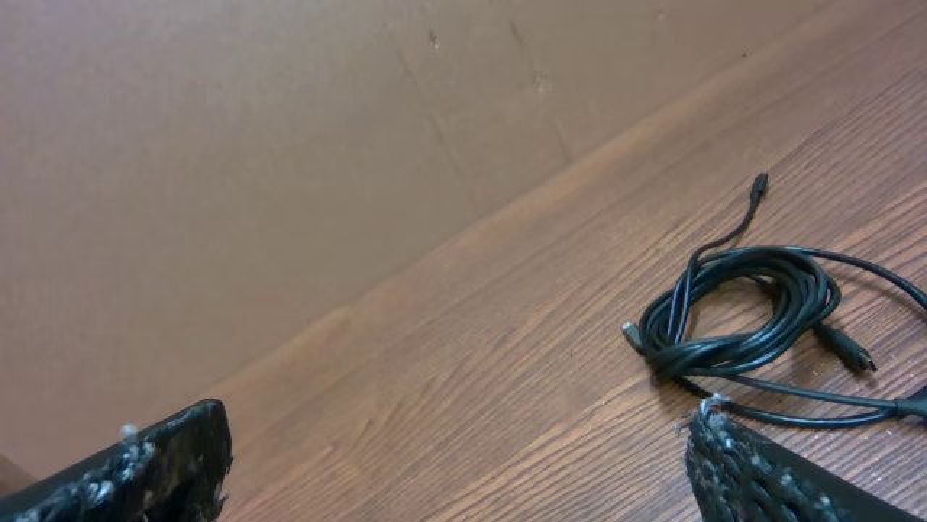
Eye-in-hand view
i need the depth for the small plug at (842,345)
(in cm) 24.8 cm.
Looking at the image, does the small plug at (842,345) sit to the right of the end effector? Yes.
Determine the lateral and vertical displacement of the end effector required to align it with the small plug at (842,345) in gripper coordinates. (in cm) Right: 20.2 cm and down: 7.7 cm.
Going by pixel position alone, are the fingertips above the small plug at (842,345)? No.
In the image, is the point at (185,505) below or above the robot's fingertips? Below.
